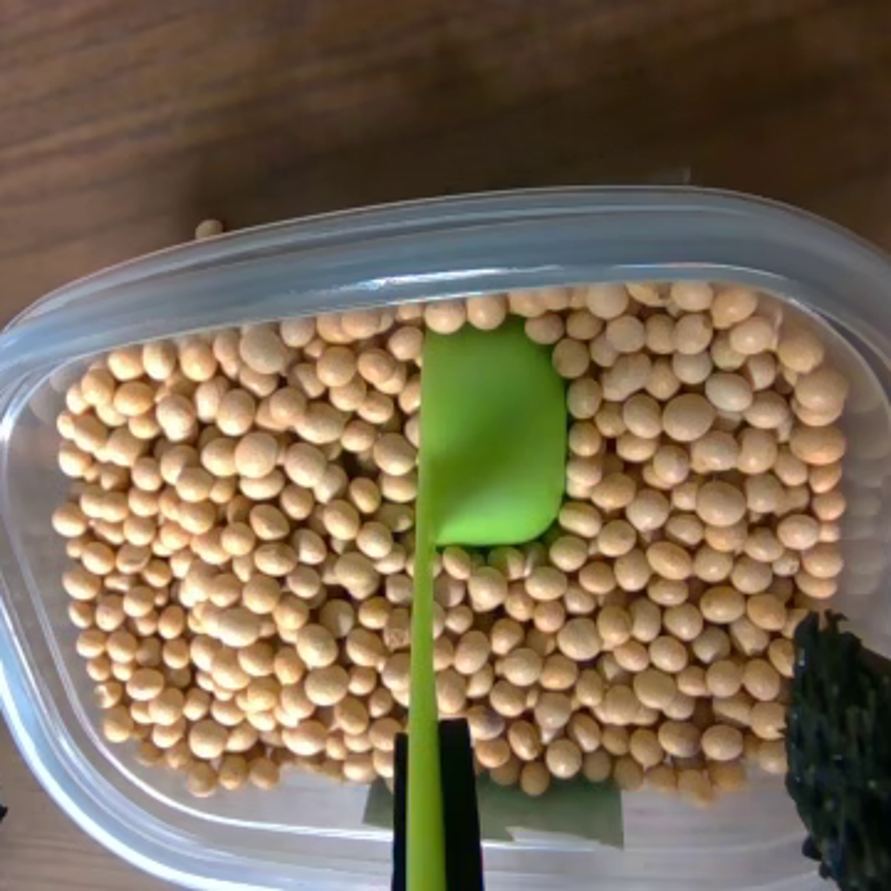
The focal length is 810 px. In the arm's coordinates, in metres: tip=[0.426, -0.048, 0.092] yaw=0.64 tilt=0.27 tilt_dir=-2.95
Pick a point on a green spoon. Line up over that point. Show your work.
Green spoon: pixel (491, 491)
Where the gripper would land: (430, 553)
Offset right in the image ≈ 0.010 m
Offset up in the image ≈ 0.014 m
Image right, in the arm's axes = (cos(yaw), sin(yaw)) = (cos(0.64), sin(0.64)) = (0.802, 0.597)
Image up, in the arm's axes = (-sin(yaw), cos(yaw)) = (-0.597, 0.802)
Move = offset right × image right + offset up × image up = 0.010 × (0.802, 0.597) + 0.014 × (-0.597, 0.802) = (0.000, 0.017) m
Target = tip + move = (0.426, -0.048) + (0.000, 0.017) = (0.426, -0.031) m
Distance to move = √(0.000² + 0.017²) = 0.017 m
Lined up before moving (within 0.02 m)? 0.017 < 0.02, so yes
